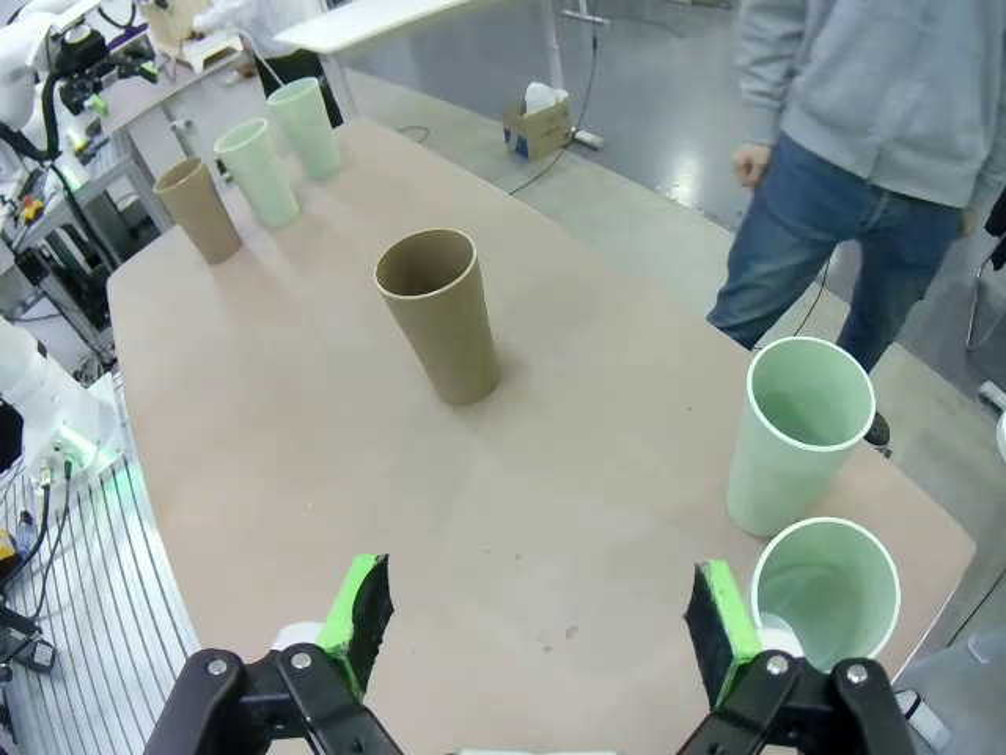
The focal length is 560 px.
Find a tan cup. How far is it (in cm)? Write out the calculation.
Pixel: (428, 268)
Edges: (410, 236), (488, 392)
Apparent size = √((488 - 410)² + (392 - 236)²) = 174 px
Actual size ≈ 16.6 cm
Depth = focal length × actual size / apparent size = 560 × 16.6 / 174 = 53.4 cm
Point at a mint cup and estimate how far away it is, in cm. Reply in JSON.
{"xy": [826, 574], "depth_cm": 29.3}
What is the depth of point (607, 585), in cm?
42.5
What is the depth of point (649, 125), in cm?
247.8
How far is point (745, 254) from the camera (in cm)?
93.3
